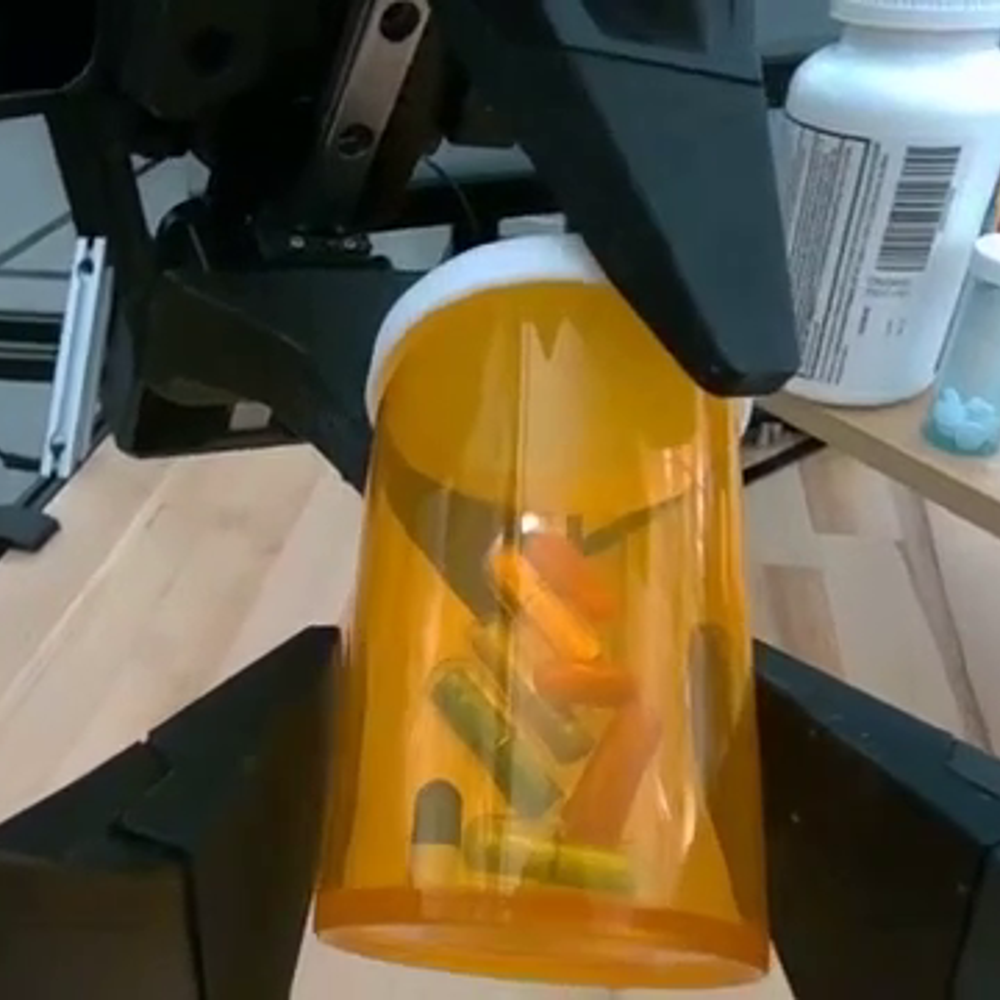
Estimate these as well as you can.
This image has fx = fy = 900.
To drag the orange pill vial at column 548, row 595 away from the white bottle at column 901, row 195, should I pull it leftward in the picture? yes
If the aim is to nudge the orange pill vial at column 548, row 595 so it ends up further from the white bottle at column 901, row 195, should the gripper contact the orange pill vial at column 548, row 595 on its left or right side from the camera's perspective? right
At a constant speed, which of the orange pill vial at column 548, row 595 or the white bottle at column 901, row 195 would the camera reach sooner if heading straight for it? the orange pill vial
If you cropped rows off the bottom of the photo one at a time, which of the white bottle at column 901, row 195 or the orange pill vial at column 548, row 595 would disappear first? the orange pill vial
